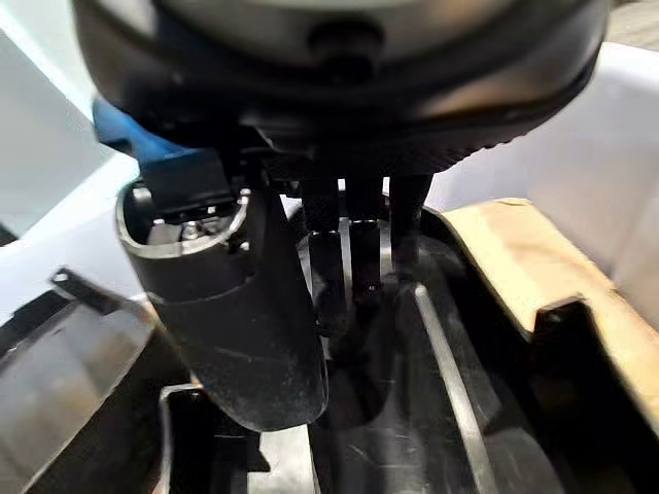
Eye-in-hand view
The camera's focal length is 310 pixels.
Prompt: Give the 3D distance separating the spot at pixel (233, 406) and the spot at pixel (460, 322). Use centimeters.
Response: 9.9 centimeters.

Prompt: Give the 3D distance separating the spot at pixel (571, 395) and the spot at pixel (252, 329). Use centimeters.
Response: 10.9 centimeters.

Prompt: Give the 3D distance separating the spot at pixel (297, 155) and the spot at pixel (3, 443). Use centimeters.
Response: 16.0 centimeters.

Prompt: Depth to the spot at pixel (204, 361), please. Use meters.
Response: 0.068 meters.

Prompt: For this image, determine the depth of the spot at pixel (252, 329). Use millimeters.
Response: 66 millimeters.

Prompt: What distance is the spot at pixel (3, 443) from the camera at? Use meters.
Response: 0.117 meters.

